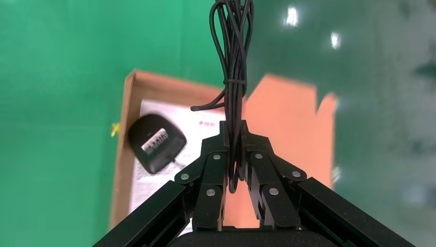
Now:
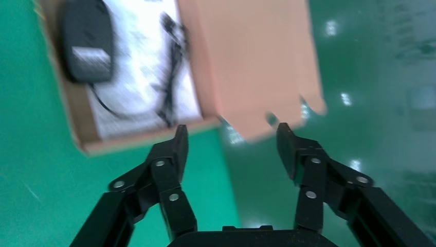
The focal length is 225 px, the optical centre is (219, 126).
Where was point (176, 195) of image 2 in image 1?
on the gripper
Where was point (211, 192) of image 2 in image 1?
out of view
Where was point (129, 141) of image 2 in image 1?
hidden
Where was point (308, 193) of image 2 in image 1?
on the gripper
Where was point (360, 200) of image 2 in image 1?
on the gripper
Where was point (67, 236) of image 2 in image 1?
out of view
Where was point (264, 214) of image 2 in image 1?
out of view
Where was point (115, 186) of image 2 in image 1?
on the gripper
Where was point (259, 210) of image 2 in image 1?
out of view
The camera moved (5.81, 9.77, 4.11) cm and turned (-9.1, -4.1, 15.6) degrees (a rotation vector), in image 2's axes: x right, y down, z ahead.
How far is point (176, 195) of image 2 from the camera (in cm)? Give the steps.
Match in image 1: it moves with the camera, so can't triangulate
Depth by eye ≈ 9.1 cm
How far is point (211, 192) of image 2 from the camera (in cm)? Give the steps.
Match in image 1: out of view, so can't triangulate
Depth by eye ≈ 36.4 cm
